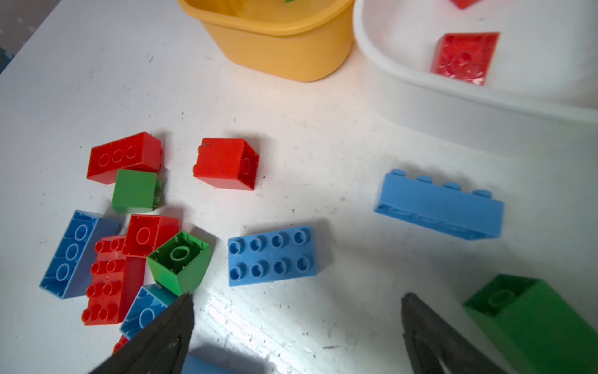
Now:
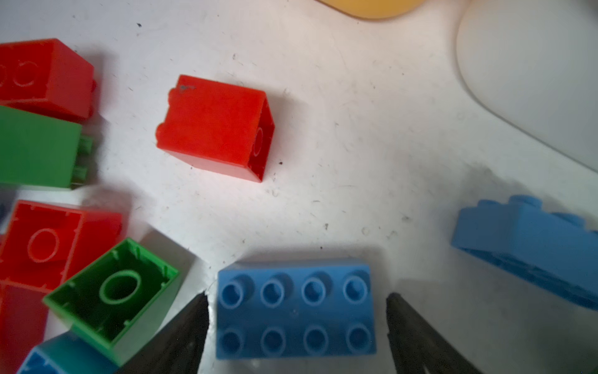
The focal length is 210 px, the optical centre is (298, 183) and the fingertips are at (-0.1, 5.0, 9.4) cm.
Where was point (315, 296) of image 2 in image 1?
[278, 244]
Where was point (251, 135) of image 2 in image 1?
[239, 162]
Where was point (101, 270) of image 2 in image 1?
[170, 247]
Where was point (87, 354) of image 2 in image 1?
[165, 291]
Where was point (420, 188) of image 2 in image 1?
[351, 178]
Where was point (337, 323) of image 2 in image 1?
[290, 257]
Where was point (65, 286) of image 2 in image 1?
[154, 252]
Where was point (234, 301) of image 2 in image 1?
[235, 252]
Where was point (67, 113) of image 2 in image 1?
[150, 168]
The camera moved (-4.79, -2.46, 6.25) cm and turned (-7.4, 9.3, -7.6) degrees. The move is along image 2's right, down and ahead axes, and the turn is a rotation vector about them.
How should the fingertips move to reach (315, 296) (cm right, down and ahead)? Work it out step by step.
Same point in image 1: (278, 244)
Lens distortion: small
Corrected for the turn = (278, 244) rotated by (7.4, -9.3, 7.6) degrees = (238, 212)
Disparity in y = 212 - 296 = -84 px
Pixels from centre = 212 - 183 = 29 px
Depth = (focal length * move down - pixels from centre * move ahead) / disparity = (210 * (-2.46) - 29 * 6.25) / (-84) = (-516.6 - 181.25) / (-84) = -697.85 / (-84) = 8.3 cm
Right of the camera: about 0.7 cm
Down from the camera: about 4.2 cm
Offset = (right, down, depth) - fingertips = (0.7, 4.2, 8.3) - (-0.1, 5.0, 9.4) = (0.8, -0.8, -1.1) cm
Would closing now pinch that exact spot? maybe
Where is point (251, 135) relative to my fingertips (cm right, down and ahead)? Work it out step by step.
Same point in image 1: (239, 162)
Lens distortion: small
Corrected for the turn = (239, 162) rotated by (7.4, -9.3, 7.6) degrees = (204, 121)
Disparity in x = 204 - 251 = -47 px
Pixels from centre = 204 - 298 = -94 px
Depth = (focal length * move right - pixels from centre * move ahead) / disparity = (210 * (-4.79) - (-94) * 6.25) / (-47) = (-1005.9 - (-587.5)) / (-47) = -418.4 / (-47) = 8.9 cm
Right of the camera: about -2.0 cm
Down from the camera: about -1.9 cm
Offset = (right, down, depth) - fingertips = (-2.0, -1.9, 8.9) - (-0.1, 5.0, 9.4) = (-1.9, -6.9, -0.5) cm
Would closing now pinch that exact spot? no
